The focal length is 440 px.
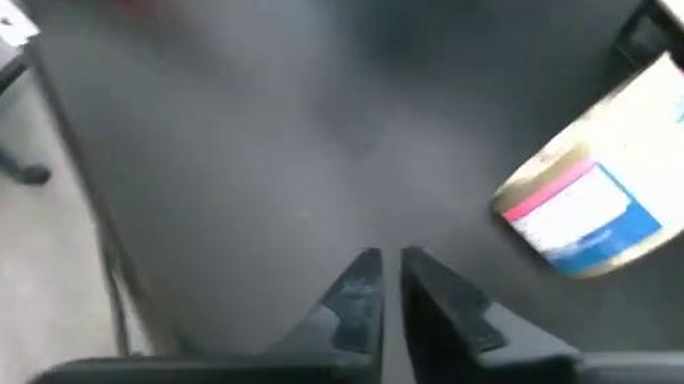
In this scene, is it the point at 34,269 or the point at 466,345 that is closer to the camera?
the point at 466,345

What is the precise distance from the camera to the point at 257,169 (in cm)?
25.9

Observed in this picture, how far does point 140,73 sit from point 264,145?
0.11 m

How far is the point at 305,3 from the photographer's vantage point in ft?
0.86

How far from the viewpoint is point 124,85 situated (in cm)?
29.4

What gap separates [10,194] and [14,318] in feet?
1.24

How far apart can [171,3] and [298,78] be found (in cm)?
11.1

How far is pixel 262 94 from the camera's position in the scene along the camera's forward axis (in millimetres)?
263

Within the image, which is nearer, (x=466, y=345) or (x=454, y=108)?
(x=466, y=345)

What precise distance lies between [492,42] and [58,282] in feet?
4.63

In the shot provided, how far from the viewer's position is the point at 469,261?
22.0cm

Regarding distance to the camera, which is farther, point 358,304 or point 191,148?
point 191,148

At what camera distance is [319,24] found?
10.14 inches

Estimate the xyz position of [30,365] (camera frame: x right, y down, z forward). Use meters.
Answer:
(-0.898, 0.501, 1.266)

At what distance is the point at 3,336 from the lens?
1.31 metres

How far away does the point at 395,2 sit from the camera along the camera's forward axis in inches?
9.67

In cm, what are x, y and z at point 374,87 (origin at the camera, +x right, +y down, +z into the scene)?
(1.8, -5.8, 24.4)

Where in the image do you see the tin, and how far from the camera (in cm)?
(622, 189), 14.4 cm
